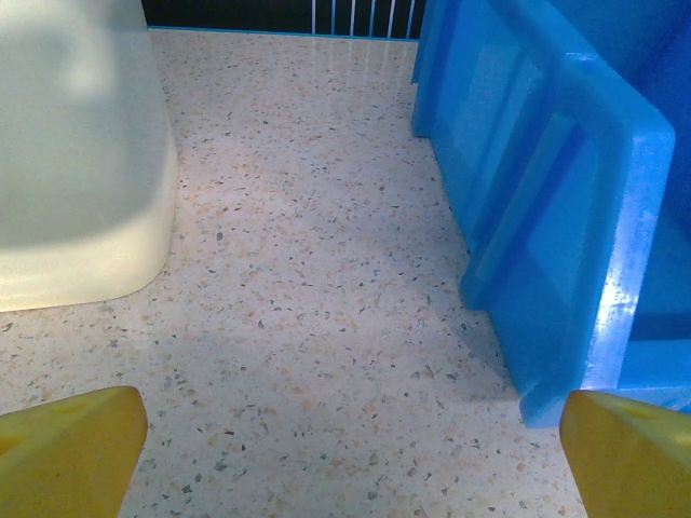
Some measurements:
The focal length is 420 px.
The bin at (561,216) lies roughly 3 in from the fingertips.
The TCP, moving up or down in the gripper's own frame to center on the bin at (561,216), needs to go 1 in up.
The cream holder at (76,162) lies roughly 5 in from the fingertips.
